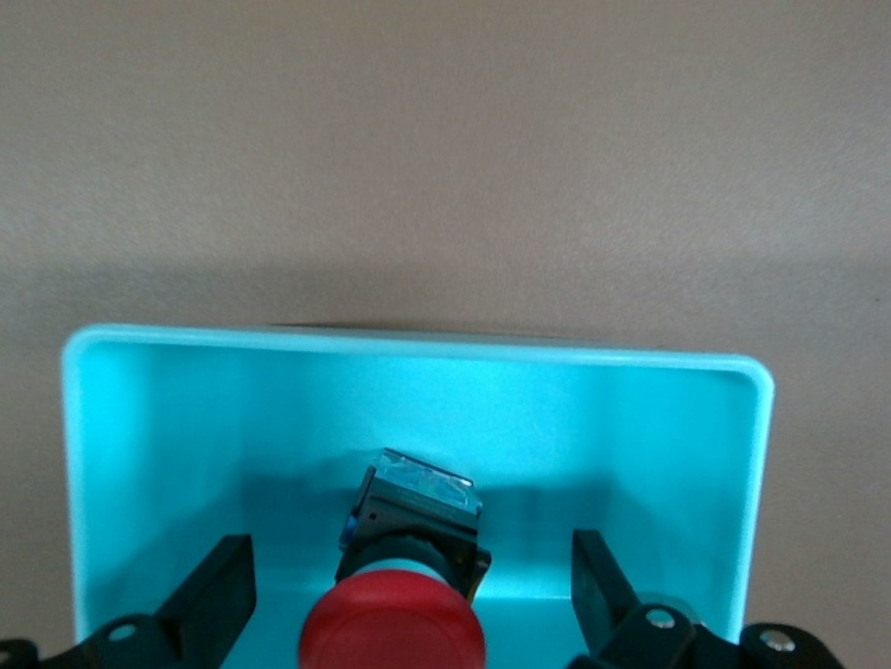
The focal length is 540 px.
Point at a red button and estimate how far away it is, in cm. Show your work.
Location: (396, 634)
Endpoints: (308, 618), (476, 618)
Size in the image = 476 - 308 = 168 px
Real size ≈ 3.4 cm
Distance = focal length * real size / size in the image = 540 * 3.4 / 168 = 10.9 cm
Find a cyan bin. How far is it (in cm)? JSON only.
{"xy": [696, 460], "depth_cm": 13.1}
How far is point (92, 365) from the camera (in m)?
0.110
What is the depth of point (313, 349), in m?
0.108
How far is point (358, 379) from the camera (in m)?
0.177
